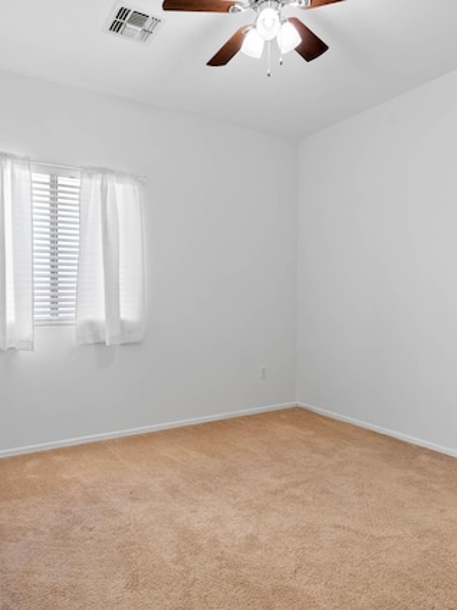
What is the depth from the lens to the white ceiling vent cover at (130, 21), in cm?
279.3
